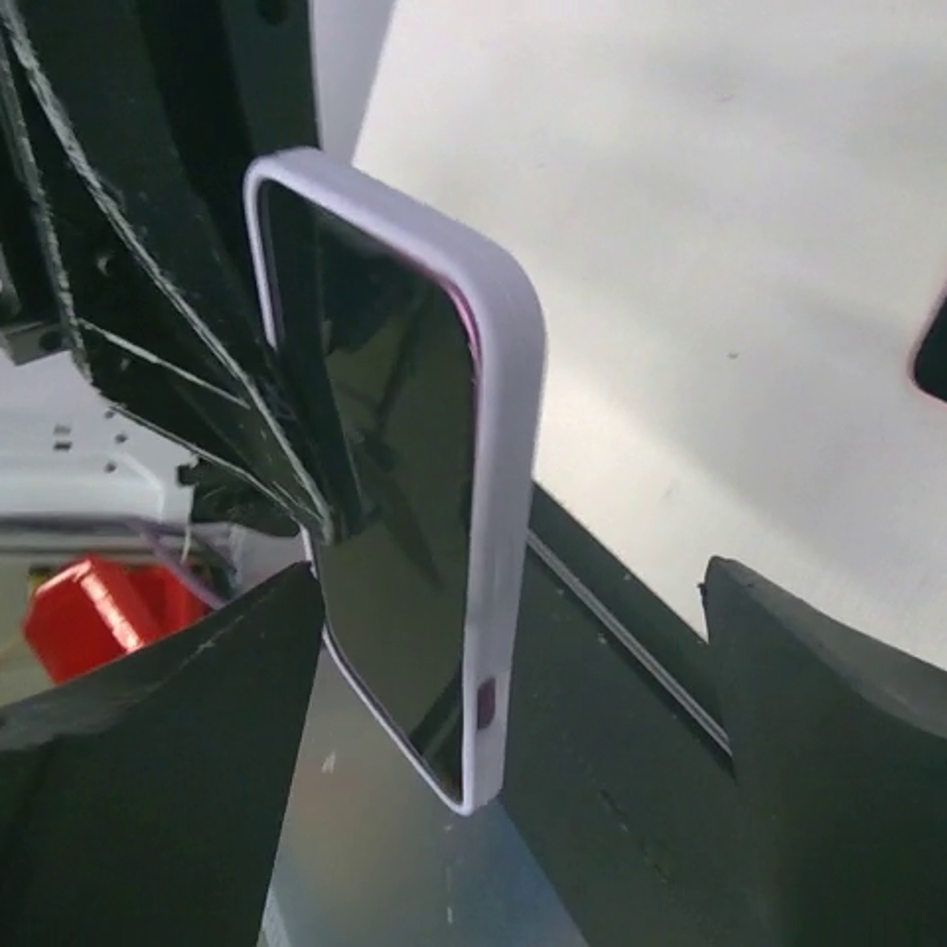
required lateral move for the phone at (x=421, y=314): Left
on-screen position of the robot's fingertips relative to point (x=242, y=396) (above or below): Below
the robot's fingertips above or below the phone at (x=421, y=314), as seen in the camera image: Below
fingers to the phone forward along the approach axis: 10 mm
